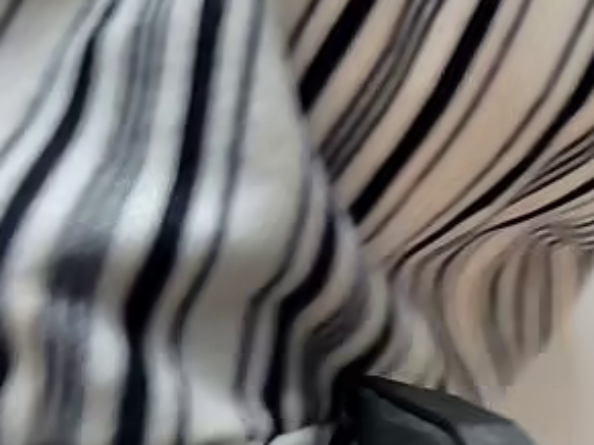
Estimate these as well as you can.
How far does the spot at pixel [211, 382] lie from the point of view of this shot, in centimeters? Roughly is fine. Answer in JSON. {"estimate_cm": 8}
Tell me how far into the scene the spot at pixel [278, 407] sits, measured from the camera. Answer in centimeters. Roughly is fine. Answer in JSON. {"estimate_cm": 8}
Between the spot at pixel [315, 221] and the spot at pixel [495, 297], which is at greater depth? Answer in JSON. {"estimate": "spot at pixel [495, 297]"}
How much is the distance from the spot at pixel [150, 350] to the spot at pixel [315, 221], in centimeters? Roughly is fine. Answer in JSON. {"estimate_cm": 3}
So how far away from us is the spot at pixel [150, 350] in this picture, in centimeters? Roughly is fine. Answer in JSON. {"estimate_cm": 8}
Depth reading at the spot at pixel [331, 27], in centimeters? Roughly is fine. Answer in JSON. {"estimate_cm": 10}
